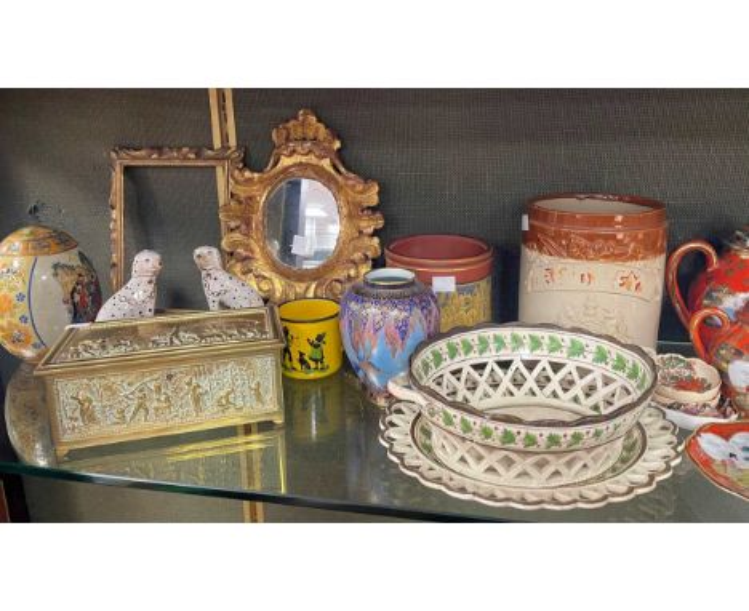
point-to-point distance point (301, 490)–the blue ginger jar at (386, 327):
7.1 inches.
estimated 3D distance, the relief decorated box lid at (164, 338) to the rectangular carved box at (164, 376):
1.7 inches.
point (727, 466) ↔ point (296, 155) distance:
21.9 inches.
the relief decorated box lid at (164, 338) distance from lens:
41.5 inches.
the rectangular carved box at (164, 376) depth from viewpoint:
40.7 inches.
depth of the blue ginger jar at (386, 327):
41.7 inches.
farther from camera (point (301, 490) vs point (296, 155)):
Point (296, 155).
front-most of point (418, 159), point (727, 466):
Point (727, 466).
